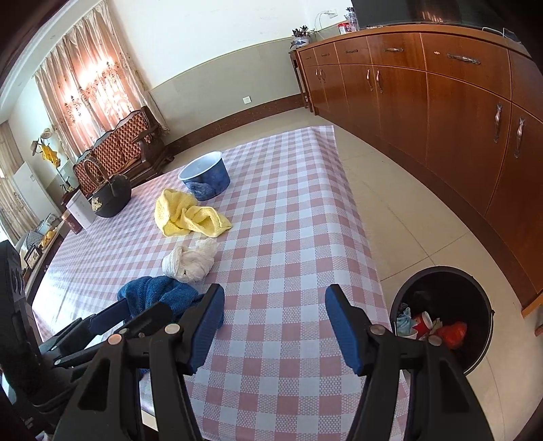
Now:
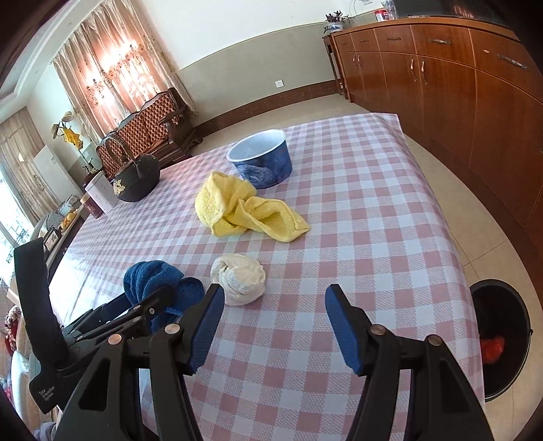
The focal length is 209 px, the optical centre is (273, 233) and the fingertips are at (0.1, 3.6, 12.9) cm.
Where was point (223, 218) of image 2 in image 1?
[171, 223]
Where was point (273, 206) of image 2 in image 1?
[205, 212]
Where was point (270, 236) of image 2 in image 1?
[204, 234]
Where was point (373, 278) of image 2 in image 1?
[270, 257]
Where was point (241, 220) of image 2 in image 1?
[184, 224]
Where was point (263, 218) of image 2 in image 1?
[200, 221]
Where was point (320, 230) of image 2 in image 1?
[239, 227]
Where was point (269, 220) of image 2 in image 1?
[205, 222]
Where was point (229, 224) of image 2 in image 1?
[177, 228]
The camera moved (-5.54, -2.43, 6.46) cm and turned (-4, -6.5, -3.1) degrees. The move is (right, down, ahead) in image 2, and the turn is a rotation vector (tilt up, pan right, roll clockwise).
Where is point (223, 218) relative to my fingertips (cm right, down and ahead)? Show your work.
Same point in image 1: (171, 223)
Lens distortion: too large to triangulate
Depth by eye ≈ 20.4 cm
Right of the camera ≈ -5.1 cm
Down from the camera ≈ -1.5 cm
From the fingertips = (right, down, depth) − fingertips = (-5.1, -1.5, 20.4) − (0.1, 3.6, 12.9) = (-5.2, -5.1, 7.5) cm
Between the fingers? no
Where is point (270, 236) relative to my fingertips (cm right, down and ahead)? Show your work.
Same point in image 1: (204, 234)
Lens distortion: too large to triangulate
Depth by eye ≈ 19.7 cm
Right of the camera = (x − centre x) × depth / focal length = (270 − 273) × 19.7 / 209 = -0.3 cm
Down from the camera = (y − centre y) × depth / focal length = (236 − 233) × 19.7 / 209 = 0.3 cm
From the fingertips = (right, down, depth) − fingertips = (-0.3, 0.3, 19.7) − (0.1, 3.6, 12.9) = (-0.4, -3.3, 6.8) cm
Between the fingers? no
